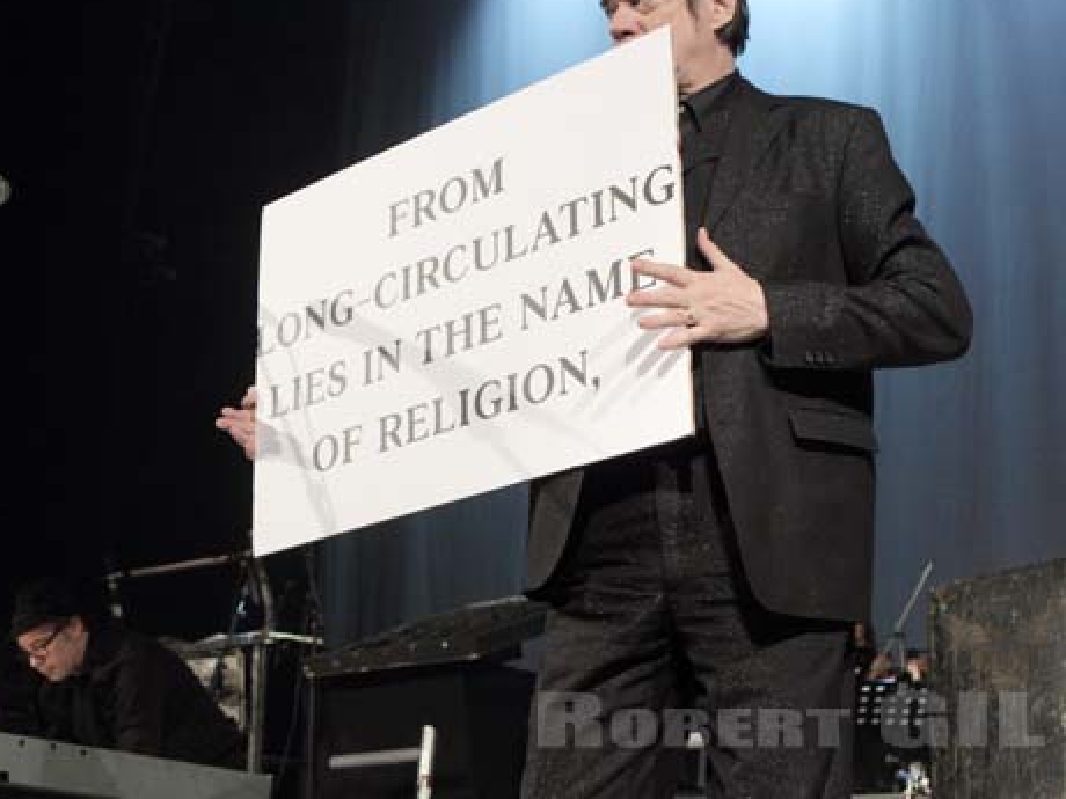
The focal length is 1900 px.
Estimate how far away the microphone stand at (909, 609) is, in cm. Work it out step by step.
Edges: (932, 560), (883, 658)
True span ≈ 30.5 cm
Span in pixels = √((932 − 883)² + (658 − 560)²) = 110 px
Distance from the camera = focal length × true span ÷ span in pixels = 1900 × 30.5 ÷ 110 = 526.8 cm
